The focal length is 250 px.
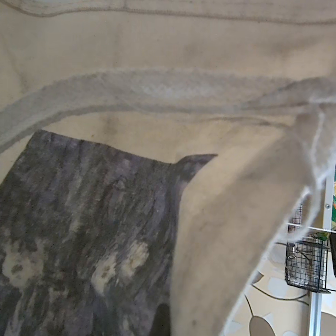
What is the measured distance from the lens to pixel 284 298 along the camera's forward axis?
30.88 inches

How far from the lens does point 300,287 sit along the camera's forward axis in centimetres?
71.5

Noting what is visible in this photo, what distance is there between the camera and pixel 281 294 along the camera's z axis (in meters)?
0.79

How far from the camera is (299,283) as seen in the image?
72.7 cm

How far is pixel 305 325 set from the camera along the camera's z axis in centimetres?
74.3

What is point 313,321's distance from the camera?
0.72 meters

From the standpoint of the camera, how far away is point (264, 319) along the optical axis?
790 millimetres

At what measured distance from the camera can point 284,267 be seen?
80.7 cm
